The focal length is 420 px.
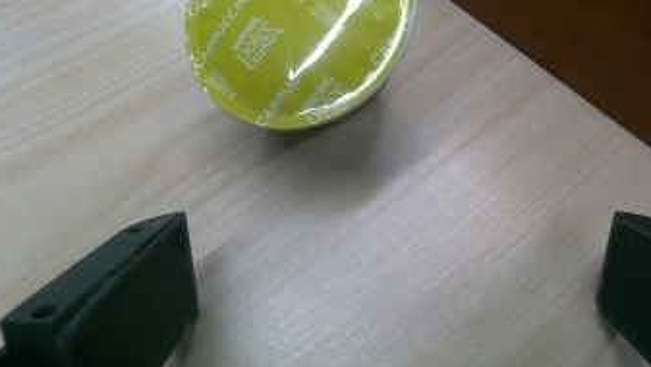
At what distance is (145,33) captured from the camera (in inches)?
5.68

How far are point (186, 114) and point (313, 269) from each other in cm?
6.1

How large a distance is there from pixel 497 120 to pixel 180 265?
9.3 centimetres

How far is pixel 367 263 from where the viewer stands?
0.101 m

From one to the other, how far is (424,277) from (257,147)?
0.189ft

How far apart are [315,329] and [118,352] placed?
0.141 ft

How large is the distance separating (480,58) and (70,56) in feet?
0.431

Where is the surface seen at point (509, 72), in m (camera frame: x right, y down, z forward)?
(0.057, -0.035, 0.128)

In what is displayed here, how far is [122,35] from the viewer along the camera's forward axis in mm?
144

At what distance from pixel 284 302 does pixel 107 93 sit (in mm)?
86

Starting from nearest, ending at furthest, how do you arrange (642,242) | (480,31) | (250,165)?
(642,242) < (250,165) < (480,31)

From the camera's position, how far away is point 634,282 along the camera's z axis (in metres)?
0.072

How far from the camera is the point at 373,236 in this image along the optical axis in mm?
105

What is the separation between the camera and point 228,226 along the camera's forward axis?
0.356 ft

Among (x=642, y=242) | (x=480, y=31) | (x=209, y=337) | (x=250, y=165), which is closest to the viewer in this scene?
(x=642, y=242)

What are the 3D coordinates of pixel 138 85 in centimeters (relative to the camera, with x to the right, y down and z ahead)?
(-5.7, -3.0, 13.3)

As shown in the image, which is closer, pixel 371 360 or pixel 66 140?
pixel 371 360

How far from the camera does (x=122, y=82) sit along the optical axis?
0.134 meters

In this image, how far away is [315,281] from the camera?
0.329 feet

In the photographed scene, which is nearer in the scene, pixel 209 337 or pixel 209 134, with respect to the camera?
pixel 209 337

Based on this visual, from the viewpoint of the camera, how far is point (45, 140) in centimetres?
12.5

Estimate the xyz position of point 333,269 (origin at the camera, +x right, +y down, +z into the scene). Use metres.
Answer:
(0.002, 0.021, 0.101)

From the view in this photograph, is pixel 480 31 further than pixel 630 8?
Yes
